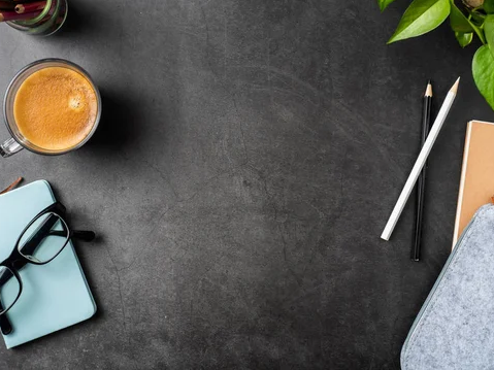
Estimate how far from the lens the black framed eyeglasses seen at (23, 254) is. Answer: 700 mm.
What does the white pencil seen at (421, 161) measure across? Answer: That'd be about 7 mm.
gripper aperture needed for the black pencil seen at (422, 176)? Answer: Just about 6 mm.
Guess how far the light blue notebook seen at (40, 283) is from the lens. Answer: 710 mm or so.
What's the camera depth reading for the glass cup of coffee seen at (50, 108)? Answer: Estimated at 680 mm.
